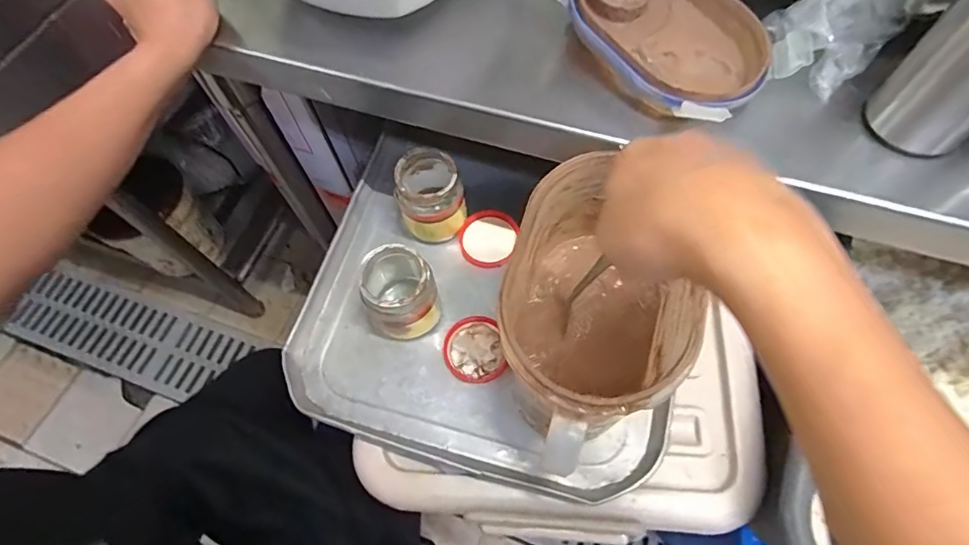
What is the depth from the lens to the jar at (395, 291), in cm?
47.0
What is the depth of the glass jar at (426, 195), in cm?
51.0
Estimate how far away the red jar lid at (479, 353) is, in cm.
48.3
